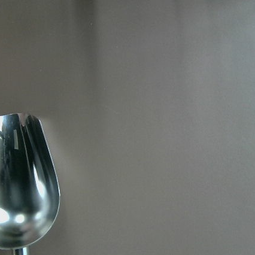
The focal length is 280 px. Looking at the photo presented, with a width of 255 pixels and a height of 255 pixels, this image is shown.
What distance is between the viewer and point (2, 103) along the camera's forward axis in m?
0.323

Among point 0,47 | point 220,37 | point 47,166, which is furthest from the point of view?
point 220,37

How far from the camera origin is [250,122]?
350 millimetres

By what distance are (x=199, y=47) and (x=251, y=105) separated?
0.096m

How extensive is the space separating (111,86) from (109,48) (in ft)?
0.149

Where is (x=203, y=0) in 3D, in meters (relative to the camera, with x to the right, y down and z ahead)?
(0.093, -0.156, 0.347)

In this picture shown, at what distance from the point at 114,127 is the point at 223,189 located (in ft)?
0.508

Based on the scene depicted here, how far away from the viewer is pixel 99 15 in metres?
0.335

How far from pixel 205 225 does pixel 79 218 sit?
154mm

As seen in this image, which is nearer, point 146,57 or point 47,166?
point 47,166

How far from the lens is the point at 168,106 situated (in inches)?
13.42

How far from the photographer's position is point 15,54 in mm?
325

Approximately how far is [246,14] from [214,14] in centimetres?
4.0

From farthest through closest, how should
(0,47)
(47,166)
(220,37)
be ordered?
(220,37) → (0,47) → (47,166)

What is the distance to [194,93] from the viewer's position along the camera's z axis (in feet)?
1.129

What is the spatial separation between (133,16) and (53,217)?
0.250 metres

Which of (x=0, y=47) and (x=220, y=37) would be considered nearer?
(x=0, y=47)

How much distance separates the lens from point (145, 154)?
0.337m

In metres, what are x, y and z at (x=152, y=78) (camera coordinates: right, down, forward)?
(0.031, -0.060, 0.340)

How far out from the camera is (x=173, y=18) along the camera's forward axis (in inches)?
13.51

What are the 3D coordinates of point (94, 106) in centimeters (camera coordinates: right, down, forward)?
(-3.9, -2.5, 33.3)

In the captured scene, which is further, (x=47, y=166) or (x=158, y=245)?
(x=158, y=245)

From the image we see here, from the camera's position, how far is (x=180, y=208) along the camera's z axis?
0.340 m
